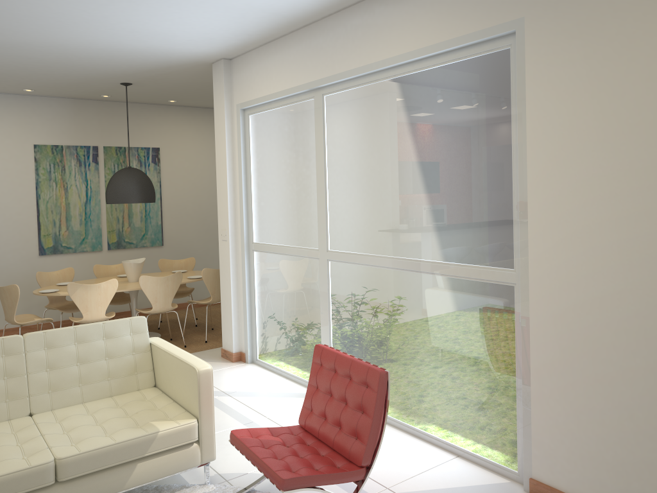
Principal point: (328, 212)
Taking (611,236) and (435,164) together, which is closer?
(611,236)

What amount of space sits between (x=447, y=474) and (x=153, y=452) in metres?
1.78

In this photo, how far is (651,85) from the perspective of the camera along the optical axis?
264cm

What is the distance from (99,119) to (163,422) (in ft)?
19.5

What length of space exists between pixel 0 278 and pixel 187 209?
274 centimetres

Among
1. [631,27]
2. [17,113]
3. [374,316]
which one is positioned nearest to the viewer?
[631,27]

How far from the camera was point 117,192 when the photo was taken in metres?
6.84

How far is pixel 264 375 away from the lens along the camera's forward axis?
5.53m

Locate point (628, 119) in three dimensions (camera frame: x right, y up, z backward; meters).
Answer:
(1.44, 0.45, -2.73)

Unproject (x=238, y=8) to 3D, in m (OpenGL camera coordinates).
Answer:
(-0.69, 1.57, -4.36)

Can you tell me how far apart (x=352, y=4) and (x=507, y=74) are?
1534mm

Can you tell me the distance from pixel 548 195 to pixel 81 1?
346 centimetres

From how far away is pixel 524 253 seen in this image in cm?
323

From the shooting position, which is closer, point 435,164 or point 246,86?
point 435,164

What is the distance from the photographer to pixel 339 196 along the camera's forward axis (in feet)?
15.4

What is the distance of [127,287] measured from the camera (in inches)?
261

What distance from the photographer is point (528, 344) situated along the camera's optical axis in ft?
10.6

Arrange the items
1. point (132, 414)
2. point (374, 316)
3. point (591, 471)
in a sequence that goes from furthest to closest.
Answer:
point (374, 316)
point (132, 414)
point (591, 471)

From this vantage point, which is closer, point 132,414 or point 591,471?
point 591,471

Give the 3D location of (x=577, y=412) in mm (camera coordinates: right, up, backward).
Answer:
(1320, -1056, -3007)

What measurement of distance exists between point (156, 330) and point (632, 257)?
629cm

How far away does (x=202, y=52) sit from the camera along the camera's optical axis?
5.65 meters

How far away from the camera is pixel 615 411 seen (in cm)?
285
